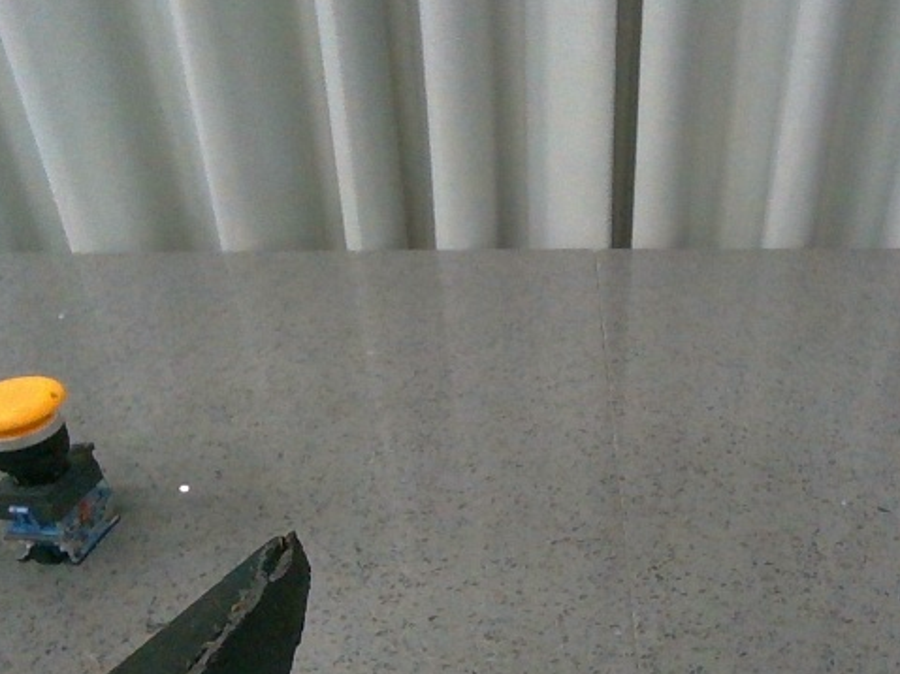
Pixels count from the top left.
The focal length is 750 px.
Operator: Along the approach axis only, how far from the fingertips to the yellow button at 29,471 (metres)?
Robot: 0.171 m
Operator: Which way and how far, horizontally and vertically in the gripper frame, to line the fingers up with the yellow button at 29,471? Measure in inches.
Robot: left 8.4 in, then down 4.5 in
